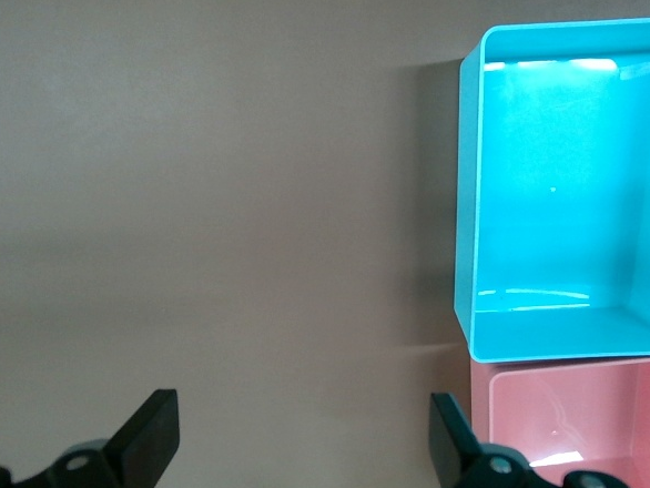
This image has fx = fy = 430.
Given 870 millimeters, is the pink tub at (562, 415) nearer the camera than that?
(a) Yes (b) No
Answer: a
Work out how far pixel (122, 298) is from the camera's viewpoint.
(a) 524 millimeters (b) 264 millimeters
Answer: a
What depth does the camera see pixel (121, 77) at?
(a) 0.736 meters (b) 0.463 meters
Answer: b
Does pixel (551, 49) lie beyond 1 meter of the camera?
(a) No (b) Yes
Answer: a
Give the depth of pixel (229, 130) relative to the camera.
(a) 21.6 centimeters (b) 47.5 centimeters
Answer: b
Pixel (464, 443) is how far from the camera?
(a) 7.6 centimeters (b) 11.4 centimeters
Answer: b
